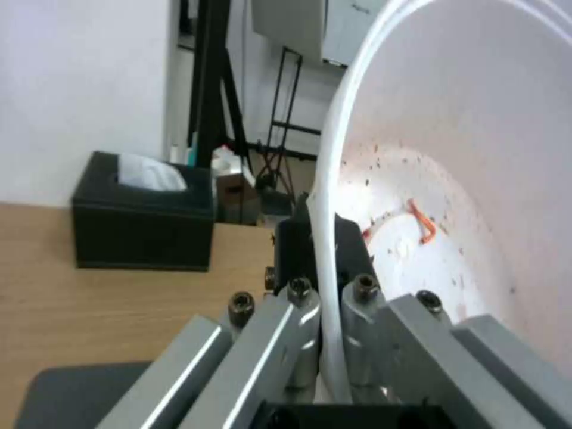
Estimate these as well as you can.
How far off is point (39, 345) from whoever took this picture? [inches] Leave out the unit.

14.1

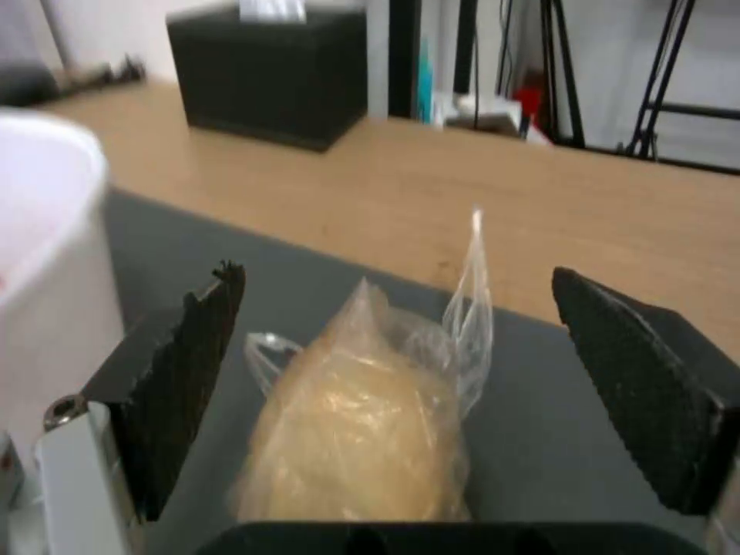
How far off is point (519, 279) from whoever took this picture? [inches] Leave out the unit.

10.6

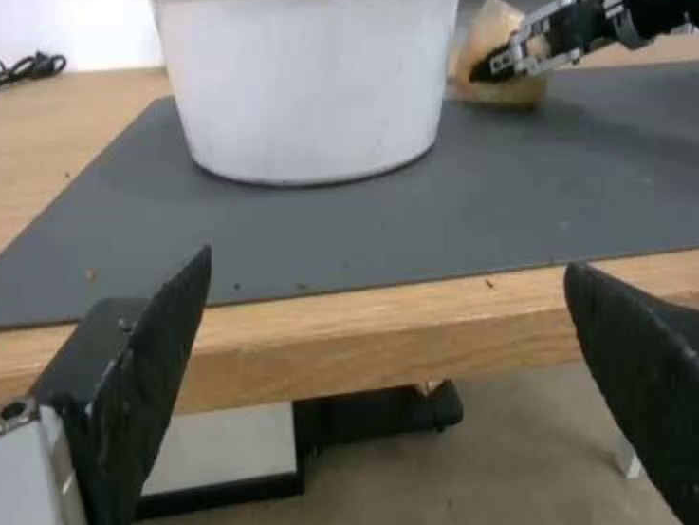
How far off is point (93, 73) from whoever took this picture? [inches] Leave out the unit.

28.6

